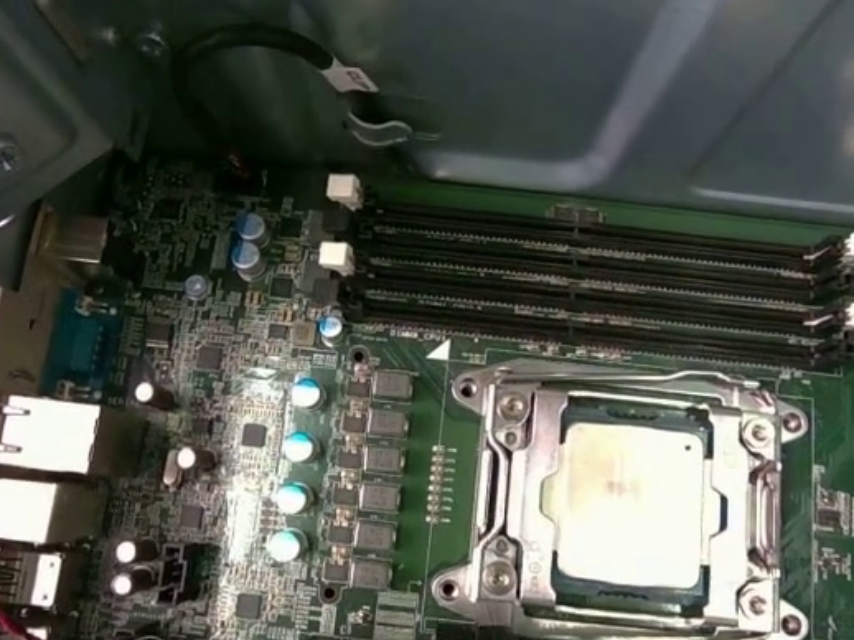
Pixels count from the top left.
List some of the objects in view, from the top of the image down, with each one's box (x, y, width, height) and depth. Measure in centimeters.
black cable: [171, 25, 164, 145]; 14.2 cm
black RAM slot: [364, 206, 452, 66]; 19.3 cm
blue cylindrical capacitor: [236, 209, 34, 38]; 18.8 cm
blue cylindrical capacitor: [231, 239, 36, 43]; 18.6 cm
black RAM slot: [359, 241, 454, 64]; 19.2 cm
black RAM slot: [356, 267, 455, 71]; 19.1 cm
black RAM slot: [346, 300, 473, 69]; 19.0 cm
blue cylindrical capacitor: [317, 313, 29, 35]; 18.2 cm
blue cylindrical capacitor: [290, 378, 35, 33]; 17.9 cm
blue cylindrical capacitor: [280, 431, 40, 33]; 17.6 cm

